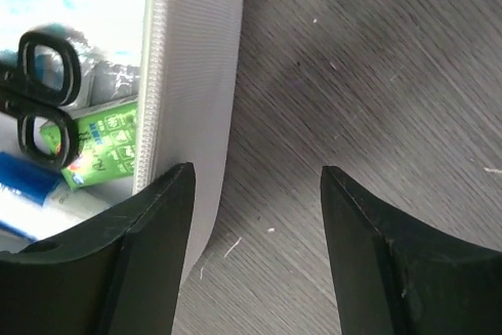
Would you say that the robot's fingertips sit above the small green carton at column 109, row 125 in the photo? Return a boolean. false
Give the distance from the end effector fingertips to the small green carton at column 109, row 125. approximately 7.5 cm
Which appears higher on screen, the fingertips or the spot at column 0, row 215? the fingertips
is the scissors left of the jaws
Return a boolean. true
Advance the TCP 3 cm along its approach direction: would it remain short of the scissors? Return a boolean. true
